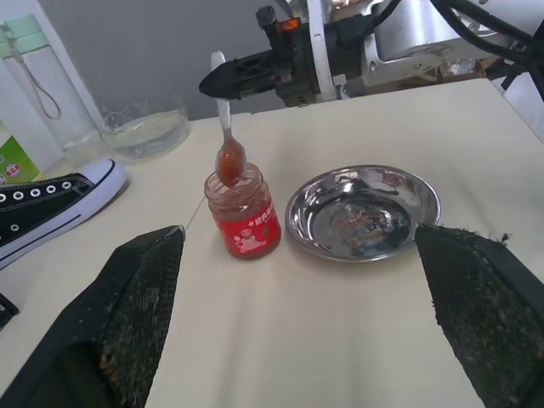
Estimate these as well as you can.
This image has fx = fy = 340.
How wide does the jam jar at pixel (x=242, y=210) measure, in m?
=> 0.054 metres.
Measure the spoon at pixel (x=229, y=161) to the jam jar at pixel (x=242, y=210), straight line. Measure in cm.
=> 4.3 centimetres.
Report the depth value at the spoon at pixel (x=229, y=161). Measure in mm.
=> 283 millimetres.
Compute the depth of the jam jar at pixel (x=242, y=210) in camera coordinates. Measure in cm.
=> 29.1 centimetres.
